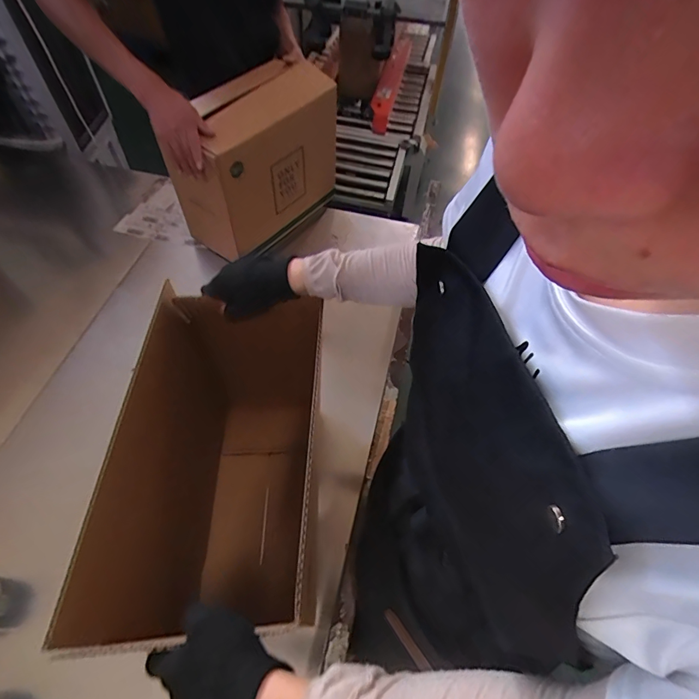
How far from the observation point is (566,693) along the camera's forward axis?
0.881ft

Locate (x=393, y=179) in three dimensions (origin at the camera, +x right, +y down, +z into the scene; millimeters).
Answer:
(203, -788, 1960)

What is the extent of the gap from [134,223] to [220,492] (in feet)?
2.953

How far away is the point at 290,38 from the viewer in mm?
1309

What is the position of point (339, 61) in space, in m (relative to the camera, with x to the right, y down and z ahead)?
(-0.057, -1.631, 2.397)

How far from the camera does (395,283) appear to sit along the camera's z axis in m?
0.509

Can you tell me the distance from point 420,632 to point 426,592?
41 millimetres

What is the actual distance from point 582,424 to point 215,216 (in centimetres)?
110.6

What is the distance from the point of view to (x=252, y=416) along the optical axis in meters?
0.920

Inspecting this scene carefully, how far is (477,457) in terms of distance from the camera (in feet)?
0.830

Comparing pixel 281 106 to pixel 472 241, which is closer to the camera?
pixel 472 241

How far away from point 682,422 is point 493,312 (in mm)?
119

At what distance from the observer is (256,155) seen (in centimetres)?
100.2

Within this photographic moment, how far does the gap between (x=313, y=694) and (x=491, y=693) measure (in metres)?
0.118

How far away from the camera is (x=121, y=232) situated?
1.262 m

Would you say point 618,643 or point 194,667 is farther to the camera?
point 194,667

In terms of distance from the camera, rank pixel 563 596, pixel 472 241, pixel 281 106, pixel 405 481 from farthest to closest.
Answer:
pixel 281 106 → pixel 405 481 → pixel 472 241 → pixel 563 596

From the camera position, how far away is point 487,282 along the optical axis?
10.88 inches

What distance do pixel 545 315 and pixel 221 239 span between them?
1.112 meters

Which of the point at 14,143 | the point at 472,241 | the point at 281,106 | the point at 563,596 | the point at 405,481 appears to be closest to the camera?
the point at 563,596

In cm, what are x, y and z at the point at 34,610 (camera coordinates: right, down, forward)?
(-60.0, 49.7, 80.7)

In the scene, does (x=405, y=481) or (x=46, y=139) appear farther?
(x=46, y=139)

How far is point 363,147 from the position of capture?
2035 mm
